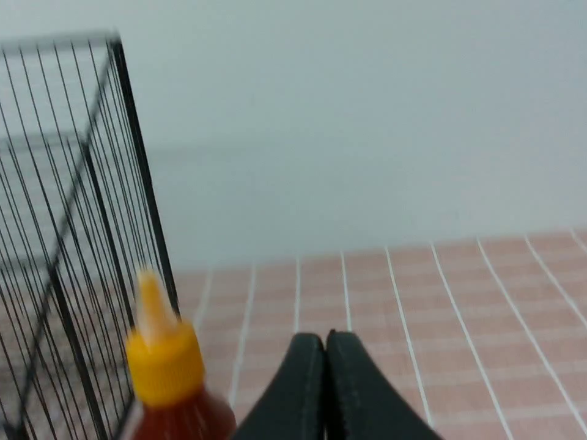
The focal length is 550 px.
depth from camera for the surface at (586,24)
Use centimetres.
51.6 centimeters.
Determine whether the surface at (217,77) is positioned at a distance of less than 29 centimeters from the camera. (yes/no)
No.
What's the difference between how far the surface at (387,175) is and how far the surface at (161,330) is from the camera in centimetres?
34.2 centimeters.
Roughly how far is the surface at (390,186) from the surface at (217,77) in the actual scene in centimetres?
20.9 centimeters.
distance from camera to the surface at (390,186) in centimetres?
58.9 centimeters.
